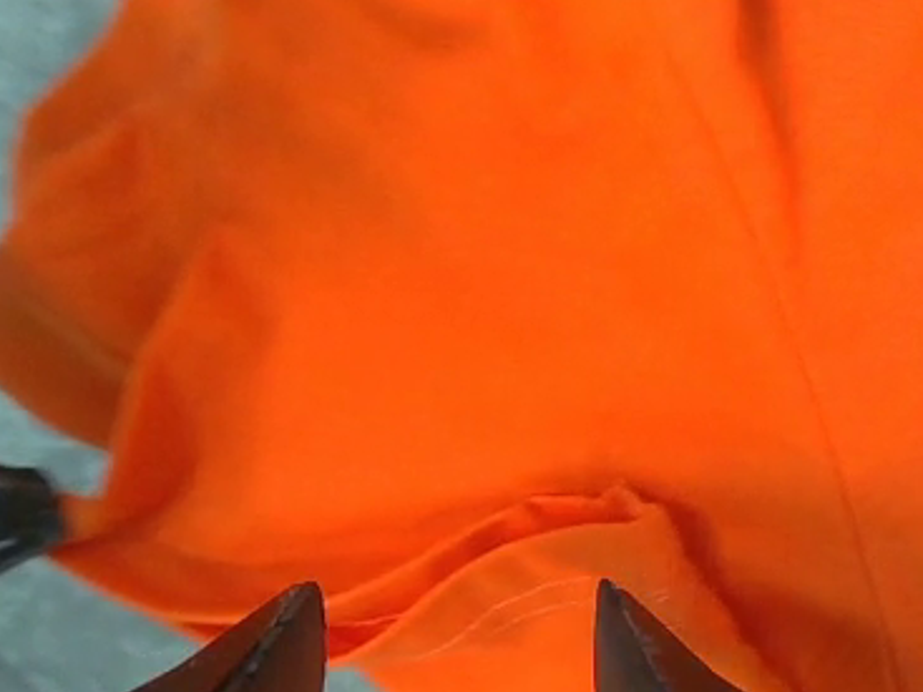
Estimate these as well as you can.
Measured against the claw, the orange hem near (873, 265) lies right.
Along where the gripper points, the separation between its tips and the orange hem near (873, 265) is 44 mm.
